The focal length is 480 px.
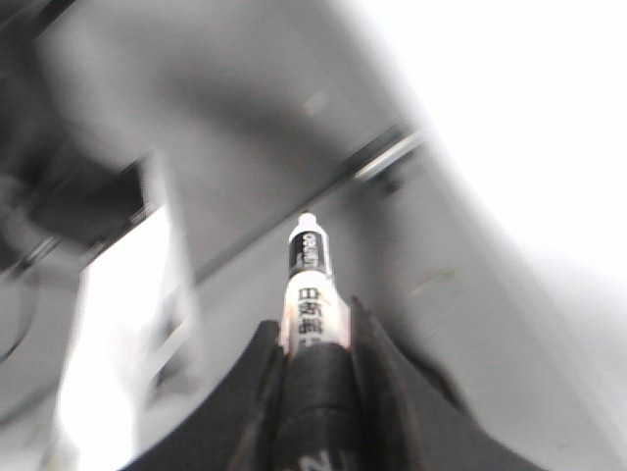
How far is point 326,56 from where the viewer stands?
3.128 feet

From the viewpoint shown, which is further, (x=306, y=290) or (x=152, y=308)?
(x=152, y=308)

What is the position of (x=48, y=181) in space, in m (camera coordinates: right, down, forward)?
(-0.228, -0.038, 0.424)

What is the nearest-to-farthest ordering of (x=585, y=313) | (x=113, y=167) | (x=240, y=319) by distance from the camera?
(x=585, y=313) → (x=113, y=167) → (x=240, y=319)

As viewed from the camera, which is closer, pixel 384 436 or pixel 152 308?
pixel 384 436

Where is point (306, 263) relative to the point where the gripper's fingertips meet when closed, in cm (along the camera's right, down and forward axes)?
(-0.4, -2.1, 2.2)

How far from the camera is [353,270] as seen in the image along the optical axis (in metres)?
1.220

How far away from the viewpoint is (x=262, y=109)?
100.6cm

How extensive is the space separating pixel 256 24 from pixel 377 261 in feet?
2.018

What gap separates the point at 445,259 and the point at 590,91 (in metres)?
0.865

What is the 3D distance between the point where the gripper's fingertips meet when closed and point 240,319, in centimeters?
128.7

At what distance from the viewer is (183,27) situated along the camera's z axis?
0.830m

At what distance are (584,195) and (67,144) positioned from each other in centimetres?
41.3

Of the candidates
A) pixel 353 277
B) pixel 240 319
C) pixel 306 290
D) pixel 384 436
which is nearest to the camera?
pixel 384 436

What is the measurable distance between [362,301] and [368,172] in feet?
1.061

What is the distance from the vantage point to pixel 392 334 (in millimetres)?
1101

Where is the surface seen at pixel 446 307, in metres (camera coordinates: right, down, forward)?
(0.297, 0.182, 1.057)

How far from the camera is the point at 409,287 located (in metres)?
1.124

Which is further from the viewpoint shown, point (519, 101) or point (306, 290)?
point (519, 101)

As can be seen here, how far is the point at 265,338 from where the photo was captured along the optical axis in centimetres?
10.0

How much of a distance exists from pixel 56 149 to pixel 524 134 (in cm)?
37.8

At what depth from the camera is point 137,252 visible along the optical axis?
0.487 meters

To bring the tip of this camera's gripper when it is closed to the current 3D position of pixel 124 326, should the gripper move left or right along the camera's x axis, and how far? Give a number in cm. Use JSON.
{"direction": "left", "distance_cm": 19.8}

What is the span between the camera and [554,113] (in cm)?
28.9

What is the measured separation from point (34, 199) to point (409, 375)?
43.7 centimetres

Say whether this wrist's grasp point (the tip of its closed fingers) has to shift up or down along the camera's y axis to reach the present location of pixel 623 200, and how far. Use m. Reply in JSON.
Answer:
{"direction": "up", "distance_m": 0.044}

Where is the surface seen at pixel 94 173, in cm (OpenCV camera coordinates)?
(-20.3, -4.8, 45.7)
